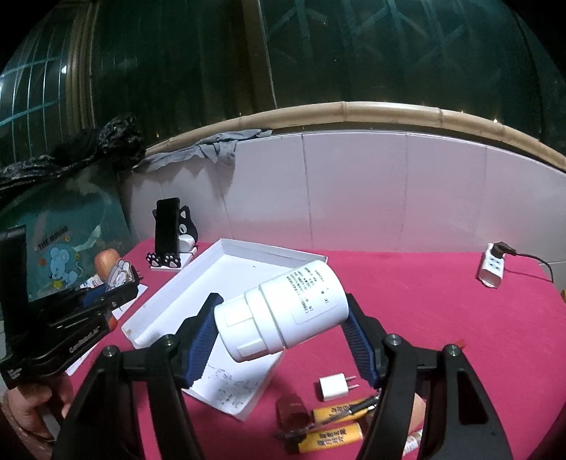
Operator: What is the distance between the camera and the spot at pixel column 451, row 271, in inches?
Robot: 13.4 in
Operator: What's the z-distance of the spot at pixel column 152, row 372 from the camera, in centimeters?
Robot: 5.3 cm
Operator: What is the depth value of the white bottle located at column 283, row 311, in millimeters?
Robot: 89 mm
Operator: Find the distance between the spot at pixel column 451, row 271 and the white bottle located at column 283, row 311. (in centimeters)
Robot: 42.8 cm
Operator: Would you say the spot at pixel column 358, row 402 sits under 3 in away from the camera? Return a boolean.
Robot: False
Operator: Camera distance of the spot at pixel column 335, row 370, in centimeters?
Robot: 23.8 cm
